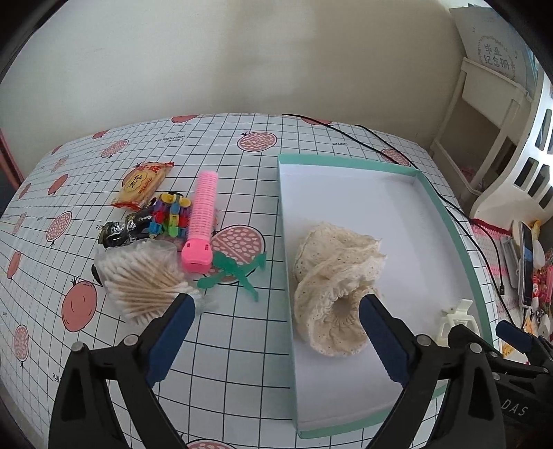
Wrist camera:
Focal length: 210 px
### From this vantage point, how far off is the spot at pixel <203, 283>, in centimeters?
Its depth is about 17.2 centimeters.

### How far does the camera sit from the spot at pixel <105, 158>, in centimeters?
It's 31.4 centimeters away.

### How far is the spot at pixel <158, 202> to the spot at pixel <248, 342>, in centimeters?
roughly 14.8 centimeters

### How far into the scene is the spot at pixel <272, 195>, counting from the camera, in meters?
I'd say 0.255 meters.

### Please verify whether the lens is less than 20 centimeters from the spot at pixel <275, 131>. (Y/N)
N

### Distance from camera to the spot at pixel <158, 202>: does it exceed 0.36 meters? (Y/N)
N

